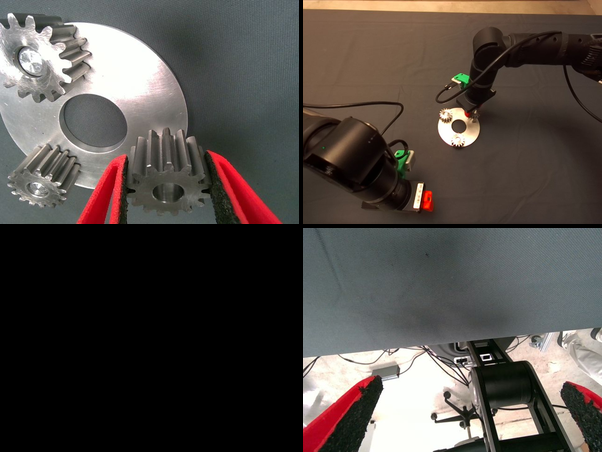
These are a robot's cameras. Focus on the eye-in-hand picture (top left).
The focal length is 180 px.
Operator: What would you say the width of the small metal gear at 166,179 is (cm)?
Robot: 3.8 cm
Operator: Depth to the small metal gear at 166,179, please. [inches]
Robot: 3.2 in
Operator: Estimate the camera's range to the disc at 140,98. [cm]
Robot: 11.9 cm
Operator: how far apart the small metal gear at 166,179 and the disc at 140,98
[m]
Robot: 0.058 m
